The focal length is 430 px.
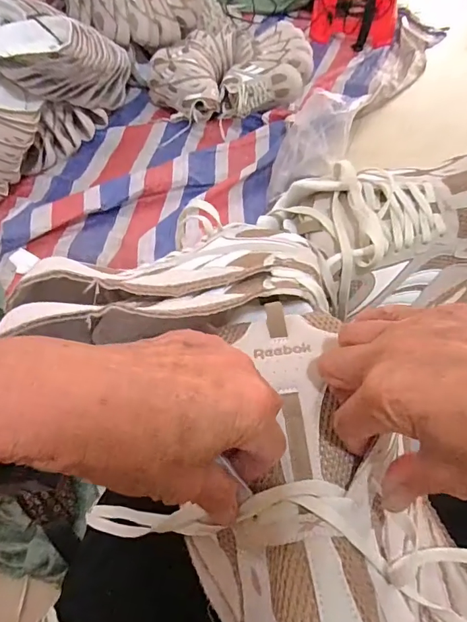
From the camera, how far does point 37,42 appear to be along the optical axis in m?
1.12

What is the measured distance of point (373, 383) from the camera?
0.606 feet

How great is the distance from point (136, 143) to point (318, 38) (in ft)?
3.04

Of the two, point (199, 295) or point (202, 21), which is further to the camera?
point (202, 21)

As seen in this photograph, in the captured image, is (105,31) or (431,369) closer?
(431,369)

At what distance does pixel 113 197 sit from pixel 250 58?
0.64 meters

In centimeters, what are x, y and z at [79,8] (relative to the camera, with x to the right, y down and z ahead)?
(-47.1, -92.4, 130.8)

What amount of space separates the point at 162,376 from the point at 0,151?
114.0 cm

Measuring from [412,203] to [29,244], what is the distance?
991 millimetres

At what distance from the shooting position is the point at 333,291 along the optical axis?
363 millimetres

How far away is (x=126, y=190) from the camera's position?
1.15 m

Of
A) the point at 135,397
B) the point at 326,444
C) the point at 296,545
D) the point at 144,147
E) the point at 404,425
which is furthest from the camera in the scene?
the point at 144,147

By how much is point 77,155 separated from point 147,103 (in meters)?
0.30

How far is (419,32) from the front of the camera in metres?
1.72

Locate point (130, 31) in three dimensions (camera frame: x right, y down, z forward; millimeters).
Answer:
(-330, -898, 1375)

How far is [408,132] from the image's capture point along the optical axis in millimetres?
1306

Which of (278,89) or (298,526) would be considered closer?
(298,526)

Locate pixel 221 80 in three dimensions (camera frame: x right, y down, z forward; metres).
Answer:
(-0.039, -0.738, 1.369)

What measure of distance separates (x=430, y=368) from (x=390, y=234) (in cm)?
21.1

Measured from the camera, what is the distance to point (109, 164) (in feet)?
4.22

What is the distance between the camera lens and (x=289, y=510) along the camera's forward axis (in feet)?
0.73

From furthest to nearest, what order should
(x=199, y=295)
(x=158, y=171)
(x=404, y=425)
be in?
1. (x=158, y=171)
2. (x=199, y=295)
3. (x=404, y=425)

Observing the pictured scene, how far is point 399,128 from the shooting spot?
1.33 m
